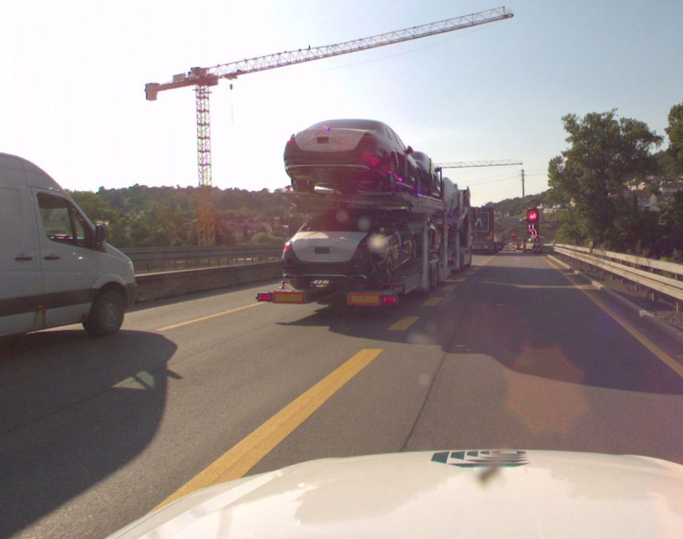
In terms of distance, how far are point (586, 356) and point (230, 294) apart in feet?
36.1

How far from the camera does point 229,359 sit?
7597 mm

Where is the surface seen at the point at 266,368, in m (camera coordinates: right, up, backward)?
(-0.75, -1.10, -6.99)

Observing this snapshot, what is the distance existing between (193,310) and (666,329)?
917 cm

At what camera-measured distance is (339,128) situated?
1001 cm

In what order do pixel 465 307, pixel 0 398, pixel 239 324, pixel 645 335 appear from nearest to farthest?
1. pixel 0 398
2. pixel 645 335
3. pixel 239 324
4. pixel 465 307

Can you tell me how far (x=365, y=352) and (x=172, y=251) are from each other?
2549cm

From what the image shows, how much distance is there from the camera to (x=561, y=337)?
26.6ft

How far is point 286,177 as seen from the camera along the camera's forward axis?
1108 cm

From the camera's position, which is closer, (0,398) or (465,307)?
(0,398)

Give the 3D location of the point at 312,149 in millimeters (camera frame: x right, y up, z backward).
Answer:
(-402, 2028, -10117)

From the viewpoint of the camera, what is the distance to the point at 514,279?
1898 cm

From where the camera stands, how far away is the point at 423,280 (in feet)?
44.0

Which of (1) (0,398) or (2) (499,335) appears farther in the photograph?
(2) (499,335)

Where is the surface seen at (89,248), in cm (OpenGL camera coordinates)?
(-353, 33, -957)

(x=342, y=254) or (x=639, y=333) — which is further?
(x=342, y=254)

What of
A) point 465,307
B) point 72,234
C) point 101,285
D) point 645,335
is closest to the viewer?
point 645,335

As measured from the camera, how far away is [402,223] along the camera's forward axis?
15.3 m

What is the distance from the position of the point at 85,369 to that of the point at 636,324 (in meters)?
7.76

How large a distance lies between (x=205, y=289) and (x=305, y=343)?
9076mm

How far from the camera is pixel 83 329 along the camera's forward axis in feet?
31.0

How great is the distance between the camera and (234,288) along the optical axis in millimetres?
18039

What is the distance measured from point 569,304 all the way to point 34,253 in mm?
9280
